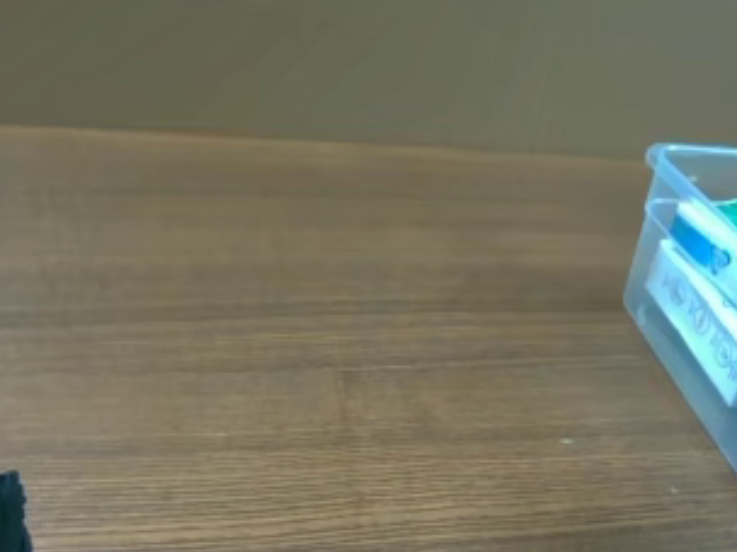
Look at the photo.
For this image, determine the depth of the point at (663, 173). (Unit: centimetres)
42.3 centimetres
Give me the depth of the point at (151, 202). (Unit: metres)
0.515 metres
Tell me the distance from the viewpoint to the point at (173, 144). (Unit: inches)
23.4 inches
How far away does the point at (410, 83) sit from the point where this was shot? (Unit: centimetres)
61.2 centimetres
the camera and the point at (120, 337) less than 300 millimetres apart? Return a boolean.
false
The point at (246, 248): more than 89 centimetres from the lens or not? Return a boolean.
false
